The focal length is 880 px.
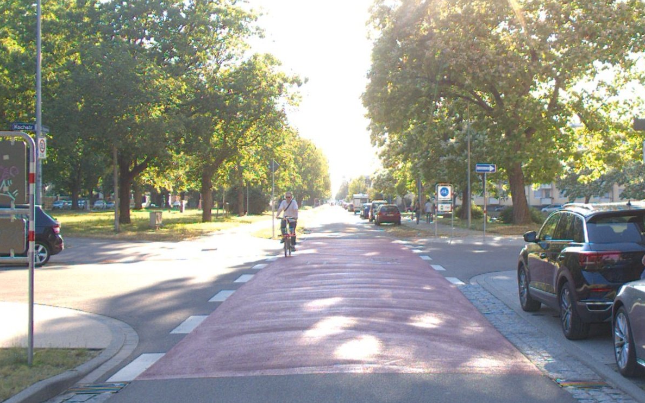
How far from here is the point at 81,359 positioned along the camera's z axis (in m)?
9.78

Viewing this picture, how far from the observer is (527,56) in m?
44.6

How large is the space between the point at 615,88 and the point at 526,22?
731 centimetres

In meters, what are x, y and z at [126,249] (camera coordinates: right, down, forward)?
(-6.05, 1.42, 27.93)

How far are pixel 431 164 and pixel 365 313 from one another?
53520 millimetres

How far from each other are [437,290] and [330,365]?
278 inches

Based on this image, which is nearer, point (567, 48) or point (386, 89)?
point (567, 48)

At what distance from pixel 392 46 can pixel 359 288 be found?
26375 millimetres

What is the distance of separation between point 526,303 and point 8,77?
38.8 meters

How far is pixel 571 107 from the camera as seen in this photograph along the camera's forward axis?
4222cm

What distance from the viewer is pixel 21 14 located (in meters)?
42.3

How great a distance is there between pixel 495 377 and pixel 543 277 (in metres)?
4.07

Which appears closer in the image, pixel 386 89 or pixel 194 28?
pixel 386 89

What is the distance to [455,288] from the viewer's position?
16134 millimetres

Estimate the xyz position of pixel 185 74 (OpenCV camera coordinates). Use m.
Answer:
(-6.26, -5.57, 41.14)

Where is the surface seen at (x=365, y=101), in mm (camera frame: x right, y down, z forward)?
(2028, -4524, 41464)

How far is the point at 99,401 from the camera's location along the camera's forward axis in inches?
295

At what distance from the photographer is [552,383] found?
7700 millimetres

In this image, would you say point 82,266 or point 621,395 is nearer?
point 621,395

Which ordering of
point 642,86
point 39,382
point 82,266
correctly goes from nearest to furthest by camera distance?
point 39,382 → point 82,266 → point 642,86

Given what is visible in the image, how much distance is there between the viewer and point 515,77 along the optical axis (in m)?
37.4

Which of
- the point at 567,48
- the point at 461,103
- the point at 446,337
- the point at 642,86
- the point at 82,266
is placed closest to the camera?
the point at 446,337

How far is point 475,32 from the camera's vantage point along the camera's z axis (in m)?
41.0
